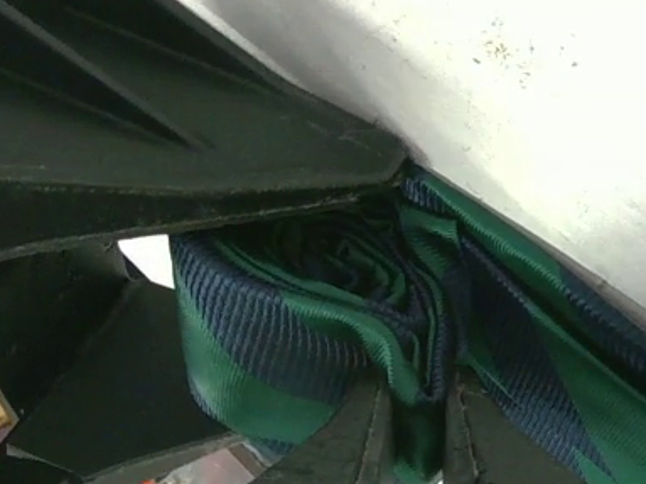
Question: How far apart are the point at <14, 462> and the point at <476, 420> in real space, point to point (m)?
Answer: ~0.130 meters

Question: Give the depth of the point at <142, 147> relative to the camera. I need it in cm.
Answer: The depth is 13.2 centimeters.

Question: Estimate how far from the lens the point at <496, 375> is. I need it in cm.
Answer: Depth: 14.4 centimeters.

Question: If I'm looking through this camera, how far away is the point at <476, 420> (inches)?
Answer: It's roughly 4.0 inches from the lens.

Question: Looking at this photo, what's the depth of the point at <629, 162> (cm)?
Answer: I'd say 10.2 centimeters.

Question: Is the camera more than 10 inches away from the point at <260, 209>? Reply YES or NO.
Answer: NO

